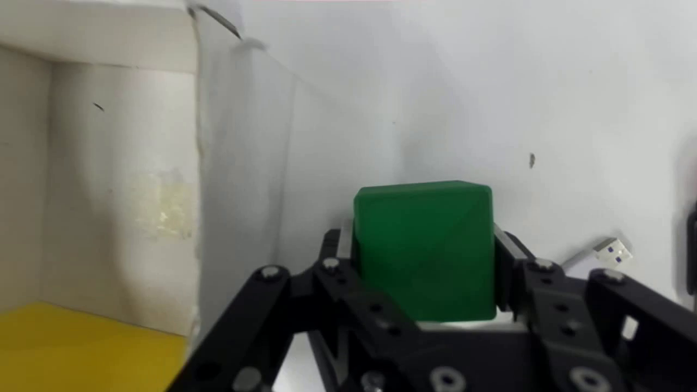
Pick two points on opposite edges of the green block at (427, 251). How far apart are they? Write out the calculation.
Actual span ≈ 5.1 cm
Opposite edges: (360, 255), (493, 249)
Apparent span = √((493 − 360)² + (255 − 249)²) = 133 px
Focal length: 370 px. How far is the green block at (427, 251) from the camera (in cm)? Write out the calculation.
Distance from the camera = focal length × actual span / apparent span = 370 × 5.1 / 133 = 14.2 cm
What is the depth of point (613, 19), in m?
0.187
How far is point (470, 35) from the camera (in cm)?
20.1
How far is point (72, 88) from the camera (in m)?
0.250
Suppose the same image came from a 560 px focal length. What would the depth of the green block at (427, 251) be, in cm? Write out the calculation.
Distance from the camera = focal length × actual span / apparent span = 560 × 5.1 / 133 = 21.5 cm
